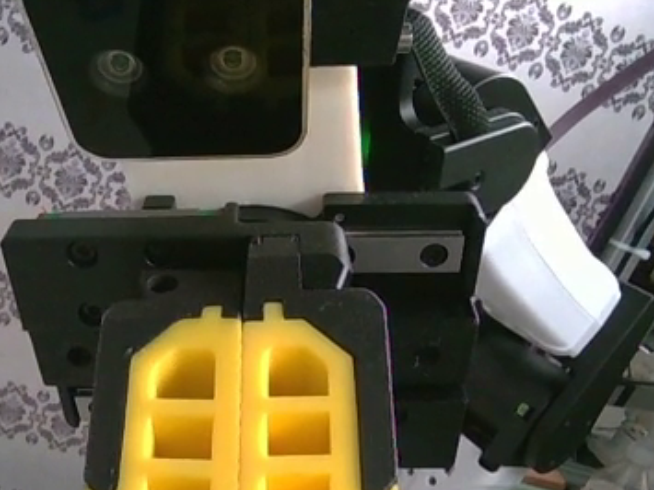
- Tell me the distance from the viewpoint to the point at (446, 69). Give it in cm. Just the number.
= 25.8
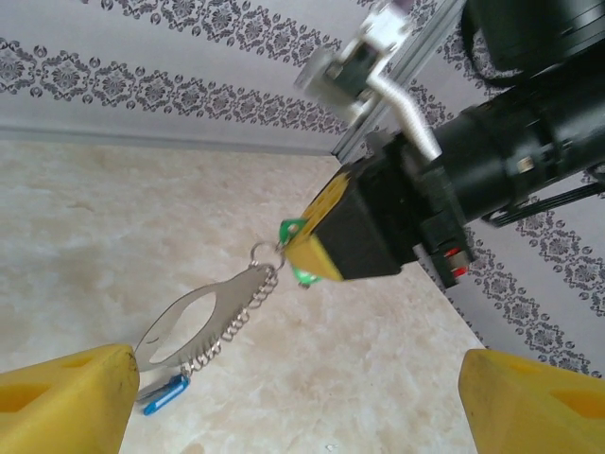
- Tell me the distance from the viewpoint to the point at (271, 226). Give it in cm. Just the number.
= 61.3
